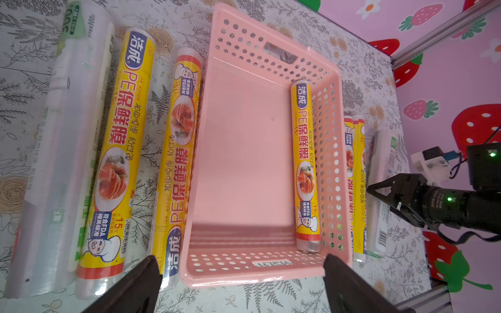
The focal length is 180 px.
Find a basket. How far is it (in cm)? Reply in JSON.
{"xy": [244, 279], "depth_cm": 19.3}
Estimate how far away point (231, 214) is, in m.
0.280
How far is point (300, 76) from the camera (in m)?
0.348
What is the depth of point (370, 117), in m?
0.496
